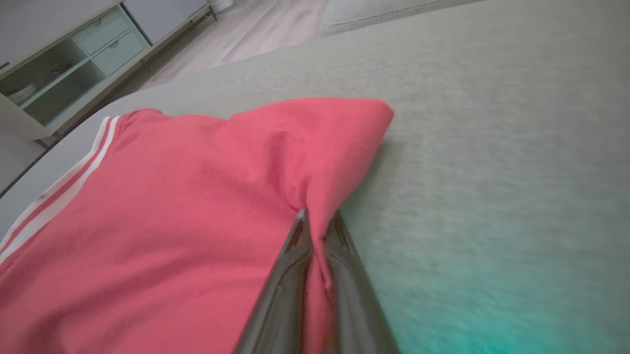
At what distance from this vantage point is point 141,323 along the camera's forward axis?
0.096m

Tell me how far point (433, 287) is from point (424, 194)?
3.8 centimetres

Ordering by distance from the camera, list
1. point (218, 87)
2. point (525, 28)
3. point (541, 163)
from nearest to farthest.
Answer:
point (541, 163) → point (525, 28) → point (218, 87)

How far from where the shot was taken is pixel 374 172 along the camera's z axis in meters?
0.117

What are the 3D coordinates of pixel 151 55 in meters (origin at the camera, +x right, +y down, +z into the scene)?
(-1.398, -1.210, 2.016)

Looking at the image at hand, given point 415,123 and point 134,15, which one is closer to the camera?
point 415,123

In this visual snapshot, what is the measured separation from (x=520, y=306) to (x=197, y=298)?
0.112m

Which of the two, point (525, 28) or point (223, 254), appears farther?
point (525, 28)

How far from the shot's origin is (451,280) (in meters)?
0.082

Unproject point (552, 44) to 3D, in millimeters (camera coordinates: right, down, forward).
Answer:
(139, -90, 134)

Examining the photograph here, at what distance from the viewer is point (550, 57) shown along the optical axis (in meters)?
0.127

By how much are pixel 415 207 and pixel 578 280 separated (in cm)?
5.4

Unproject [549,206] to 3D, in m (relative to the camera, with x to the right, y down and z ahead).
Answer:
(0.085, 0.004, 0.085)

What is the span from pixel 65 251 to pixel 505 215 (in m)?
0.207

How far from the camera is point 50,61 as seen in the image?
1430 millimetres

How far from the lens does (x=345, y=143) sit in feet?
0.332

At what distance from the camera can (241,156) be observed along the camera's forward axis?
12.2 centimetres

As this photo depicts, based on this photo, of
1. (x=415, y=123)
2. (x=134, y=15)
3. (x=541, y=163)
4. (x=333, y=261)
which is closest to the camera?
(x=333, y=261)

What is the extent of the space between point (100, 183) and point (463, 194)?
20.0 cm

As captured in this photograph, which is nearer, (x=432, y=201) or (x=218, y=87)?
(x=432, y=201)

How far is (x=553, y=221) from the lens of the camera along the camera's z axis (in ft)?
0.268

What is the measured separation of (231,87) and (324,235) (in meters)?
0.219

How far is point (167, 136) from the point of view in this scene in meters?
0.154
